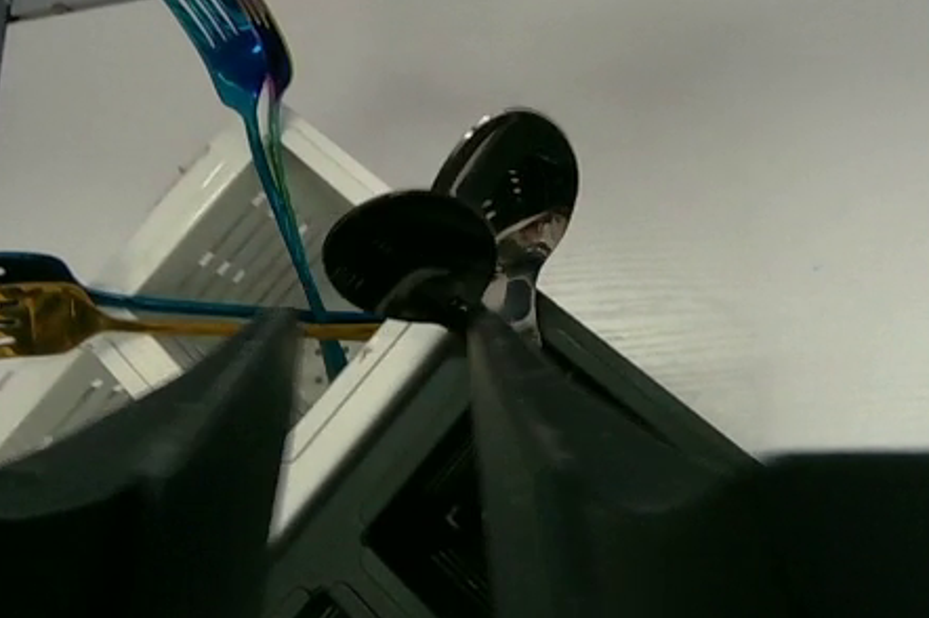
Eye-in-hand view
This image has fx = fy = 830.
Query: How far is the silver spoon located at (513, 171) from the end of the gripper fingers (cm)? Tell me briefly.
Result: 5.1cm away.
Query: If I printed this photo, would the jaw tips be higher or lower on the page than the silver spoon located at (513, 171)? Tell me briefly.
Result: In the photo, the jaw tips appear lower than the silver spoon located at (513, 171).
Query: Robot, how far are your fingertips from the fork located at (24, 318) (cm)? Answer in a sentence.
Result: It's 14.1cm.
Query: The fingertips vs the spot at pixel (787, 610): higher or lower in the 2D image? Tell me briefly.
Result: The fingertips are higher in the 2D image.
